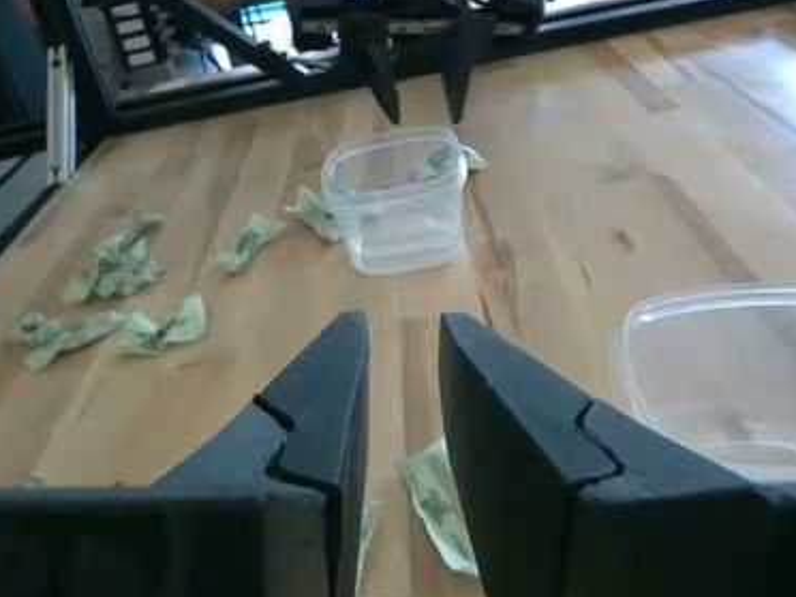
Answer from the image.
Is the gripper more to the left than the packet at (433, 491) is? yes
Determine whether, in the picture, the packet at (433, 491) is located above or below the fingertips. below
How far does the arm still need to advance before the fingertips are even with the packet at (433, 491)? 117 mm
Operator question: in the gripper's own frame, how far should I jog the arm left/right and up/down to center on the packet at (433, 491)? 20 mm to the right, 130 mm down
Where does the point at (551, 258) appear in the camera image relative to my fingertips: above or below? above
